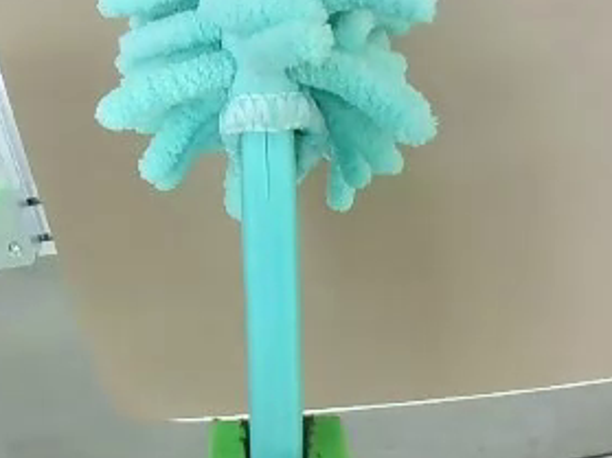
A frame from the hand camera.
the surface at 415,66 distance from lens ... 358 millimetres
the surface at 259,150 distance from lens ... 127 millimetres
the surface at 378,198 distance from lens ... 388 millimetres
the surface at 527,323 distance from lens ... 410 millimetres
the surface at 417,44 distance from lens ... 354 millimetres
